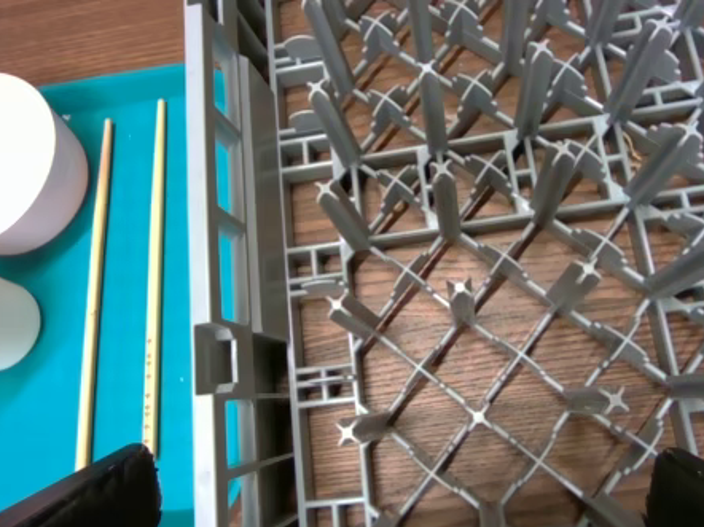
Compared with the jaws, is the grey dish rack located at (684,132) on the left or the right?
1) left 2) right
2)
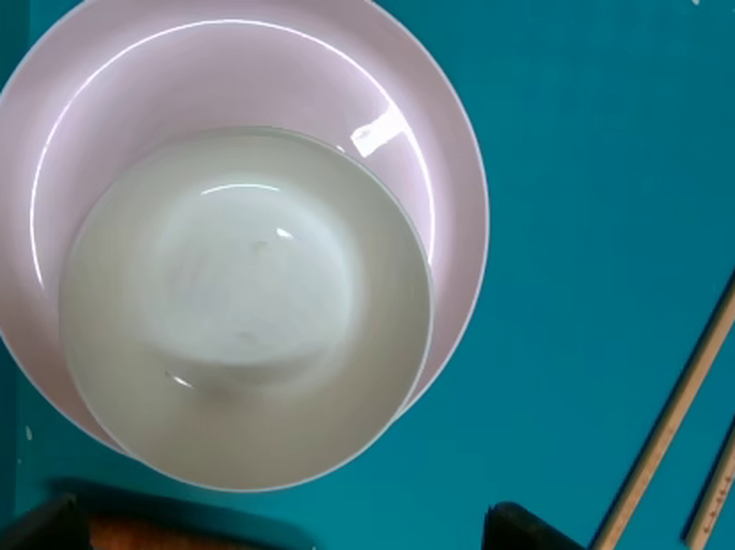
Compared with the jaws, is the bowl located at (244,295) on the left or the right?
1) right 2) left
2)
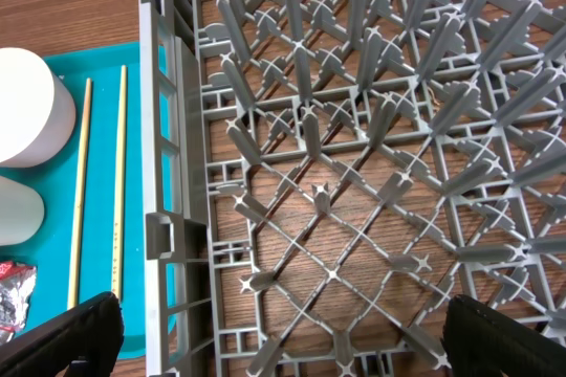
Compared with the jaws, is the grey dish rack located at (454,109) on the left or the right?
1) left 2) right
2)
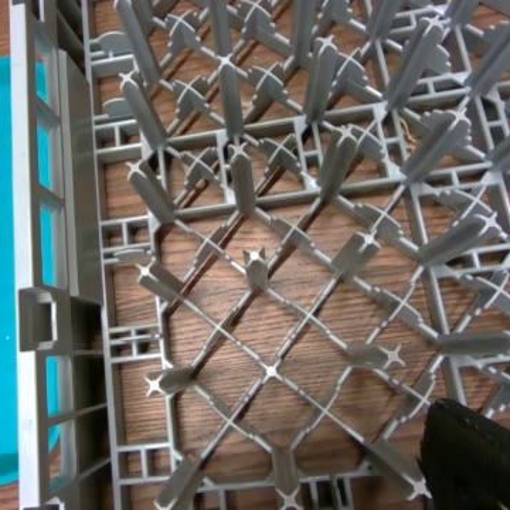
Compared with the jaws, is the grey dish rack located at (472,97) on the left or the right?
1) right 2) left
1)
